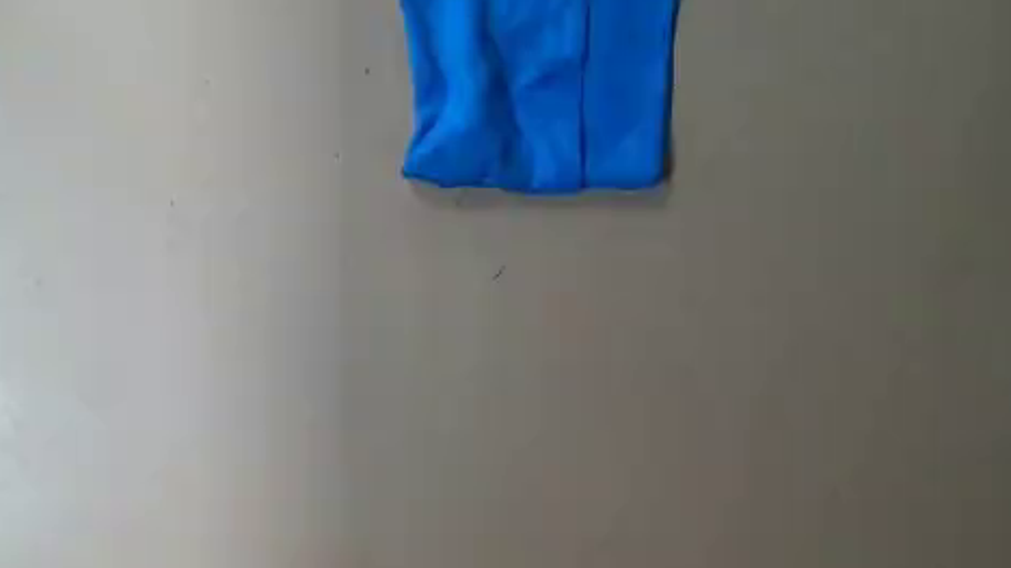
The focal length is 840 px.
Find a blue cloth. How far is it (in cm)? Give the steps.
Position in the image: (541, 44)
Opposite edges: (408, 40), (671, 34)
Apparent size = √((671 − 408)² + (40 − 34)²) = 263 px
Actual size ≈ 16.7 cm
Depth = focal length × actual size / apparent size = 840 × 16.7 / 263 = 53.3 cm
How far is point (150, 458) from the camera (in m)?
0.607
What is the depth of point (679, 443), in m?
0.596
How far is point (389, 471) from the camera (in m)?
0.605
